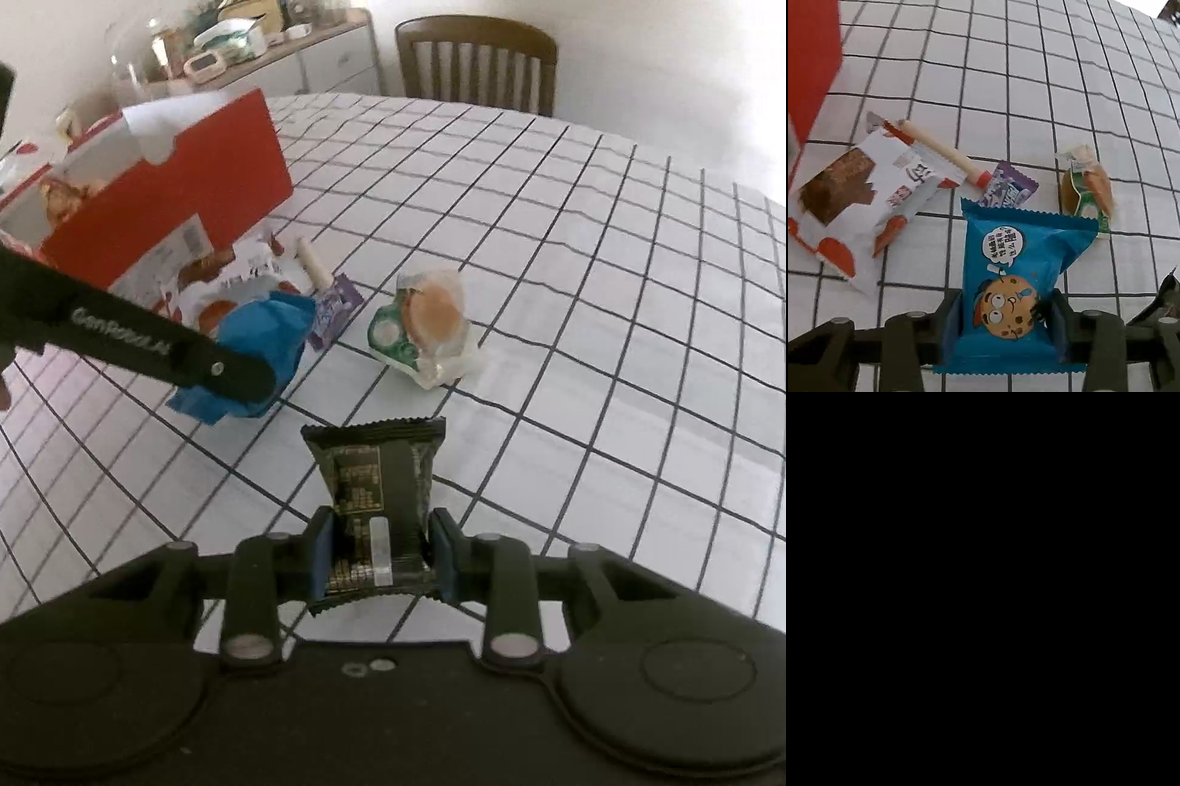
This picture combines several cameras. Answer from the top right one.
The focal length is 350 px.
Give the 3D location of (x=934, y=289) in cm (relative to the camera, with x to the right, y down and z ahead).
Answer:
(-2.9, 5.4, 19.4)

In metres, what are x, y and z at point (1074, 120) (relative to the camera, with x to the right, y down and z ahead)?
(0.076, -0.064, 0.282)

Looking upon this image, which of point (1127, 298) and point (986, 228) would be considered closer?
point (986, 228)

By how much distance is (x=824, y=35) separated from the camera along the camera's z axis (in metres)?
0.203

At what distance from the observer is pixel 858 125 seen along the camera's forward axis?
23.5cm

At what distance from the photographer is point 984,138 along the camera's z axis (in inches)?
9.93

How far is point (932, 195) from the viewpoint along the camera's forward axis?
0.222 metres

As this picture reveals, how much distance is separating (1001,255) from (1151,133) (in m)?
0.243

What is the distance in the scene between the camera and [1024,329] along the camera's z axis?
121mm

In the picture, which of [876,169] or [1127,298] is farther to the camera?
[1127,298]

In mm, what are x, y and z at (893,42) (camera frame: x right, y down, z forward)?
(-82, -138, 282)

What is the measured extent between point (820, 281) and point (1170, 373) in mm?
181

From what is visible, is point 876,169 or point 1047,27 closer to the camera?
point 876,169

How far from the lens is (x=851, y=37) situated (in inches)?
10.90

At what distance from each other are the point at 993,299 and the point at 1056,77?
24.0 centimetres

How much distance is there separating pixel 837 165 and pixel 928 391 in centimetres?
13.5

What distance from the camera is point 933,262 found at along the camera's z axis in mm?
201

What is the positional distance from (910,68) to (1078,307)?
22.3cm

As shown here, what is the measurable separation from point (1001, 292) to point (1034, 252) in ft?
0.066

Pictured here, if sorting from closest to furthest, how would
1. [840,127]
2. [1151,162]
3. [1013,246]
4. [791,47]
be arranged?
[1013,246]
[791,47]
[840,127]
[1151,162]

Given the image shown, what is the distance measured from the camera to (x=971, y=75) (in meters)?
0.280

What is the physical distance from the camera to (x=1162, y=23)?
43.6 cm

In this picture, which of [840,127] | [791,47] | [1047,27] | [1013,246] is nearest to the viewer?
[1013,246]
